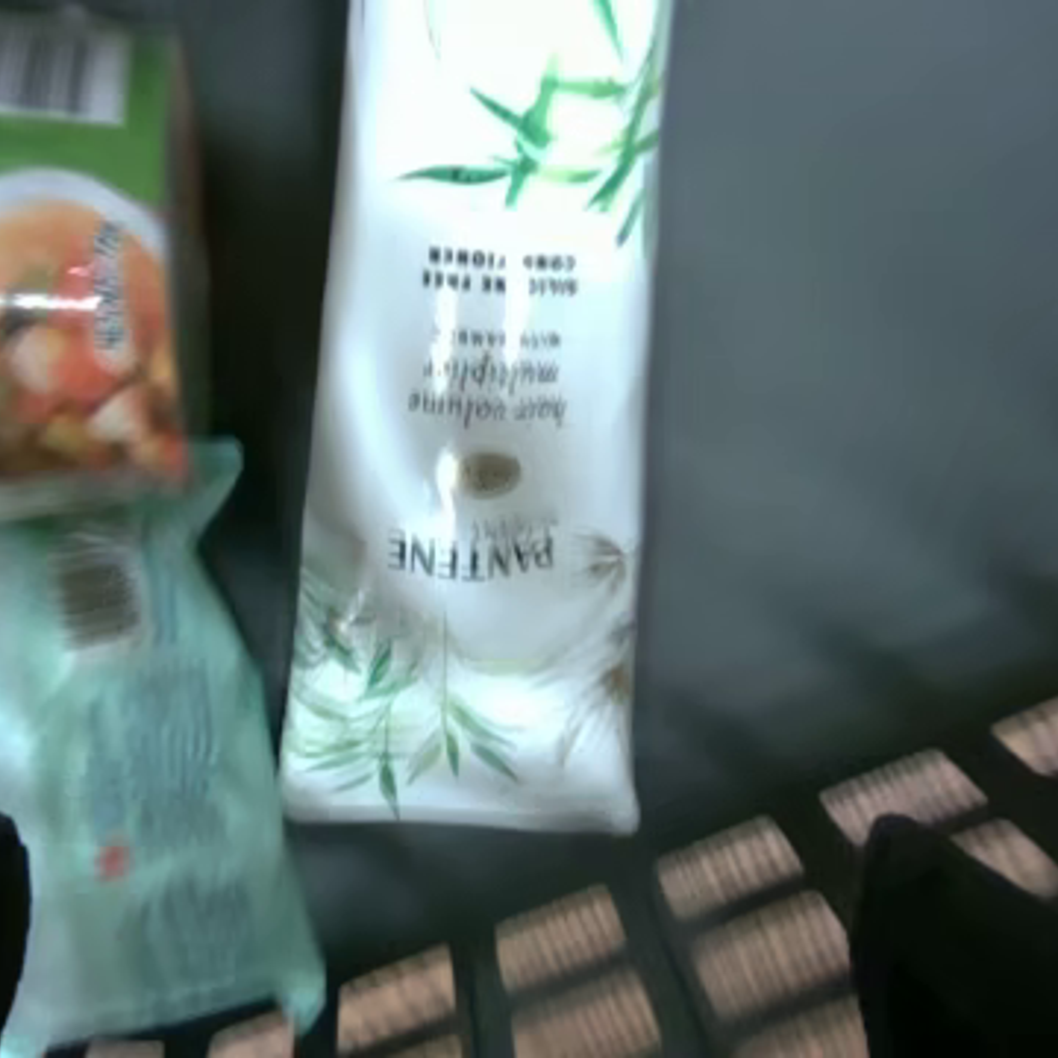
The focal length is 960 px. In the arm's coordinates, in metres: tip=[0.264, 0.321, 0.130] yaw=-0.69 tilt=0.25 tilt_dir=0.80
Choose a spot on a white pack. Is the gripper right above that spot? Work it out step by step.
White pack: at (459, 709)
Going straight down, the gripper lands at: (412, 587)
Offset right in the image ≈ 0.009 m
Offset up in the image ≈ -0.021 m
Image right, in the arm's axes = (cos(yaw), sin(yaw)) = (cos(-0.69), sin(-0.69)) = (0.771, -0.637)
Image up, in the arm's axes = (-sin(yaw), cos(yaw)) = (0.637, 0.771)
Move = offset right · image right + offset up · image up = 0.009 · (0.771, -0.637) + (-0.021) · (0.637, 0.771) = (-0.006, -0.022) m
Goal = tip + move = (0.264, 0.321) + (-0.006, -0.022) = (0.258, 0.299) m
Distance to move = √((-0.006)² + (-0.022)²) = 0.023 m
Lined up (within 0.02 m)? 0.023 ≥ 0.02, so no
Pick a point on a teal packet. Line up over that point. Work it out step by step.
Teal packet: at (54, 700)
Going straight down, the gripper lands at: (412, 587)
Offset right in the image ≈ -0.064 m
Offset up in the image ≈ -0.014 m
Image right, in the arm's axes = (cos(yaw), sin(yaw)) = (cos(-0.69), sin(-0.69)) = (0.771, -0.637)
Image up, in the arm's axes = (-sin(yaw), cos(yaw)) = (0.637, 0.771)
Move = offset right · image right + offset up · image up = -0.064 · (0.771, -0.637) + (-0.014) · (0.637, 0.771) = (-0.058, 0.030) m
Goal = tip + move = (0.264, 0.321) + (-0.058, 0.030) = (0.206, 0.351) m
Distance to move = √((-0.058)² + 0.030²) = 0.065 m
Lined up before the move (within 0.02 m)? 0.065 ≥ 0.02, so no
